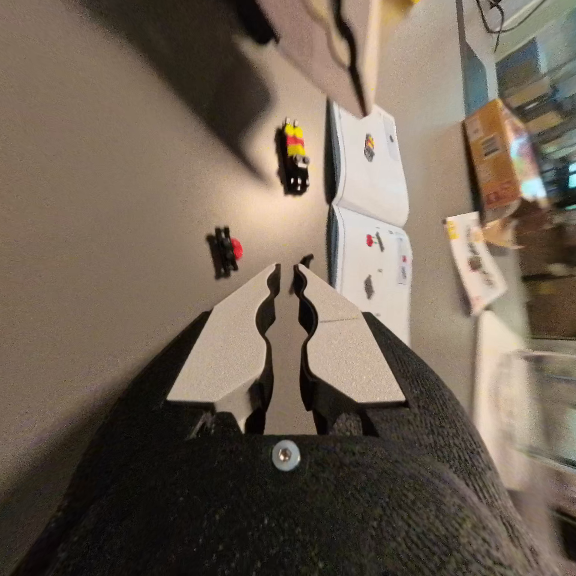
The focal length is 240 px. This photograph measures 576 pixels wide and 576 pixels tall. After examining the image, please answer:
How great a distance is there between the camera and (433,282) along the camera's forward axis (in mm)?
295

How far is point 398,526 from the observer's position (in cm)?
4.1

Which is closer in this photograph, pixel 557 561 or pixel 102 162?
pixel 102 162

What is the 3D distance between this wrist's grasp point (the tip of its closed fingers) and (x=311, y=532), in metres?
0.125

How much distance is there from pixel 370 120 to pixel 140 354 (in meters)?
0.293

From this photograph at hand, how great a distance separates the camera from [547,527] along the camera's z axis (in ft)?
1.302

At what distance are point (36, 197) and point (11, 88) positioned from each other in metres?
0.050

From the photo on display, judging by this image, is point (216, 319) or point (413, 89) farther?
point (413, 89)

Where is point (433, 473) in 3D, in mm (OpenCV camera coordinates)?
(29, 37, 48)

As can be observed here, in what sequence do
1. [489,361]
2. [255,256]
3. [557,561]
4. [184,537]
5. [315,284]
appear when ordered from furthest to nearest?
[557,561] → [489,361] → [255,256] → [315,284] → [184,537]

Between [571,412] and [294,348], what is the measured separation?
4638 mm

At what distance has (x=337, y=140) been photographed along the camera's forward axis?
213 millimetres

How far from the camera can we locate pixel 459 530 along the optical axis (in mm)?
41

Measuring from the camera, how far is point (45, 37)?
4.65 inches

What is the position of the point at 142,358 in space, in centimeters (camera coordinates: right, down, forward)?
(-7.7, 3.7, 12.8)

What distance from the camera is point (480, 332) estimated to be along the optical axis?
34.2cm

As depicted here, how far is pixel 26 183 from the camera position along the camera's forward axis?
0.111 m

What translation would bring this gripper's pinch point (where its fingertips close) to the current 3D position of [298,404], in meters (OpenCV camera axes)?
(0.008, 0.099, 0.023)

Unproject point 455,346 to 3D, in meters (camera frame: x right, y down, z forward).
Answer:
(0.214, 0.075, 0.308)

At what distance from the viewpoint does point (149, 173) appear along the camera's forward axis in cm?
13.9

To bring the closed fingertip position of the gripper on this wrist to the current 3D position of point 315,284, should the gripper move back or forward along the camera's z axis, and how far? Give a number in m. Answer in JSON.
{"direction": "back", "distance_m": 0.040}

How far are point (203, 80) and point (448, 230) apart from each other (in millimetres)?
324

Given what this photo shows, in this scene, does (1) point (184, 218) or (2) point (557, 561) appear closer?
(1) point (184, 218)

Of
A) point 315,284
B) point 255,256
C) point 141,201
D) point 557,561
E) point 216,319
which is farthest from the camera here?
point 557,561

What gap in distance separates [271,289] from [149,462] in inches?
3.17

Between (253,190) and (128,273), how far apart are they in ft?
0.321

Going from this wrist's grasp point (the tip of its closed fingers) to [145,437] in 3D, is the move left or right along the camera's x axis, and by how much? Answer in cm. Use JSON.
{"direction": "left", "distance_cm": 3.3}
